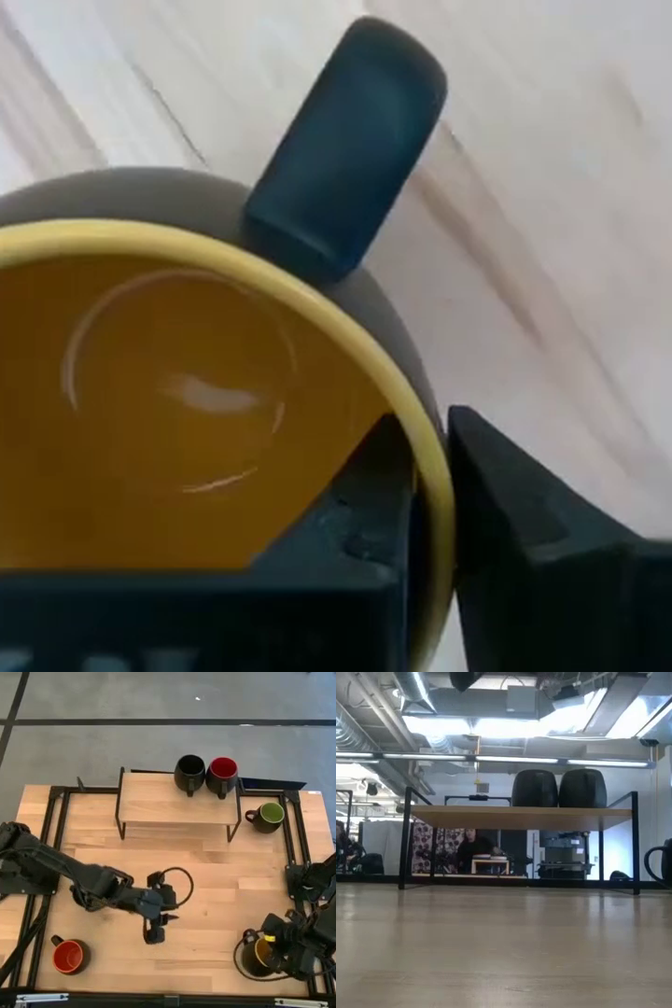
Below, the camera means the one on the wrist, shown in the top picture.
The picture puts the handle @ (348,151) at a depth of 8cm.
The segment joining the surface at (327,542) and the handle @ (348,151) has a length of 5cm.
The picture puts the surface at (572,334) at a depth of 18cm.
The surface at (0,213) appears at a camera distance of 7cm.
